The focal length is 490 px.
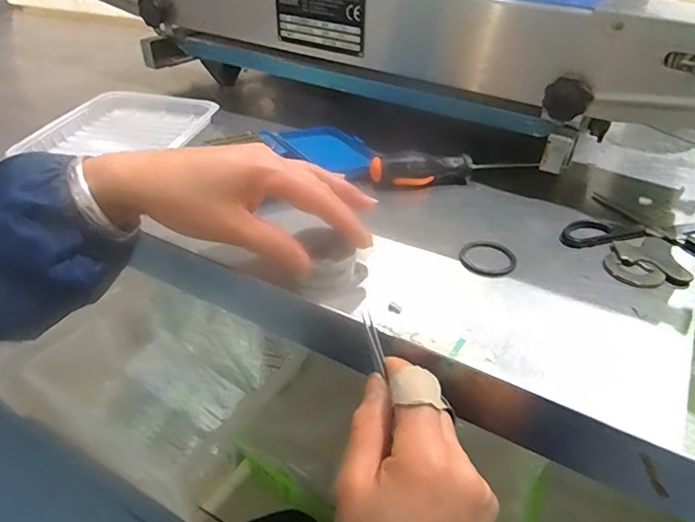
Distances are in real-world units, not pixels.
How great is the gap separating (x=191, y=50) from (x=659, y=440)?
0.65 meters

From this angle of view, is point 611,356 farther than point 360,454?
Yes

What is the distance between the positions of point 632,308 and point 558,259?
0.211 ft

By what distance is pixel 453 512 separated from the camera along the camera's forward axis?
8.99 inches

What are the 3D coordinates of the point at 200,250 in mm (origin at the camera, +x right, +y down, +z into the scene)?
(-107, -8, 364)

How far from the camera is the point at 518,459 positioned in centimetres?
71.2

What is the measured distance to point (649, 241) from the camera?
384 millimetres

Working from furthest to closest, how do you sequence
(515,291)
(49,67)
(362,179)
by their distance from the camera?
(49,67), (362,179), (515,291)

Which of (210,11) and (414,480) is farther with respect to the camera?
(210,11)

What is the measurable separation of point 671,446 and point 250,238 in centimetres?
25.6

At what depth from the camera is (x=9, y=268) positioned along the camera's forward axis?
28.5cm

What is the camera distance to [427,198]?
45.0 centimetres

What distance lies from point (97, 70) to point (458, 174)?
624mm

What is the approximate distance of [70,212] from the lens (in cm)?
28.8

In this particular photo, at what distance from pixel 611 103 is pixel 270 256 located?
0.32 meters

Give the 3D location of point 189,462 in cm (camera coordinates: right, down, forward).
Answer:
(-23.9, 30.8, 75.7)

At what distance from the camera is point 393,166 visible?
1.431 feet

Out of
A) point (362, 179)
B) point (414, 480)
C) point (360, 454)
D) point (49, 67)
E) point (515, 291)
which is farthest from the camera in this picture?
point (49, 67)

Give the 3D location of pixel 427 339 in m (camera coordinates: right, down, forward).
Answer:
(0.049, 0.048, 0.292)

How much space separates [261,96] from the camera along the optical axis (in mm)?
854

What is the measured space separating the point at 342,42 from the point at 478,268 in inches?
11.76

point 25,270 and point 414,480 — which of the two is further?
point 25,270

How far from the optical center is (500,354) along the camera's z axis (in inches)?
11.28
